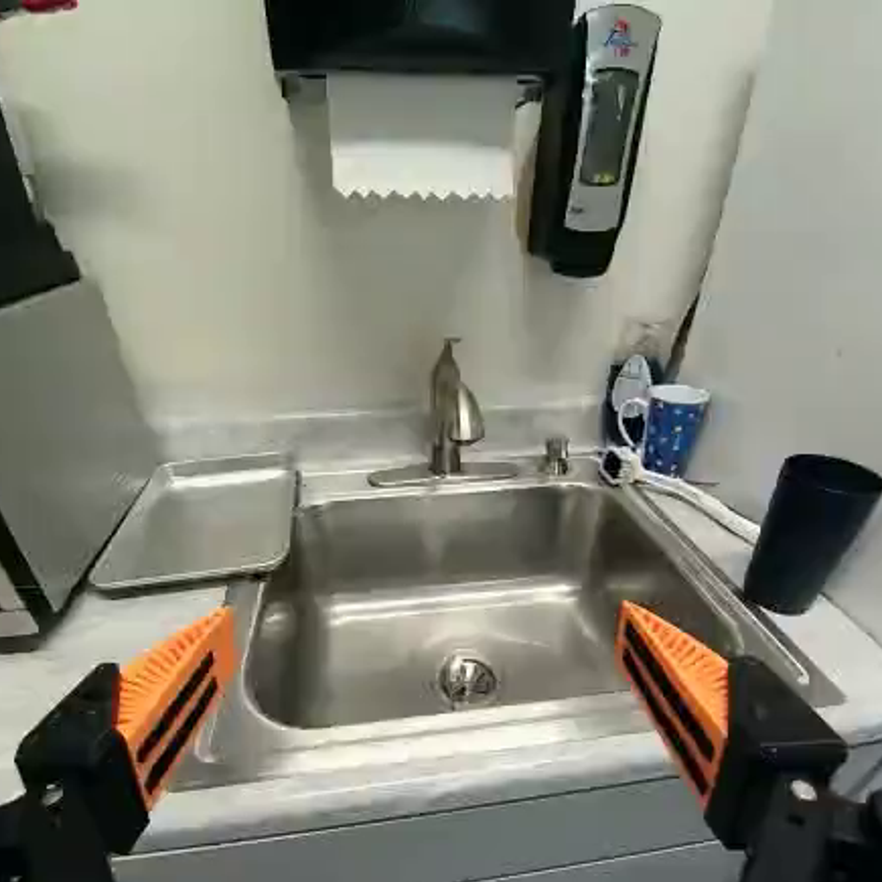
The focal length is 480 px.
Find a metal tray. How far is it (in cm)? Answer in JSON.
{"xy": [199, 524], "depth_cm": 71.1}
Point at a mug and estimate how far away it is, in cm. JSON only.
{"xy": [672, 432], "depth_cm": 76.5}
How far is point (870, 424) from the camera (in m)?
0.515
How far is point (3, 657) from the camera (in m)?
0.507
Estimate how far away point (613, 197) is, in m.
0.657
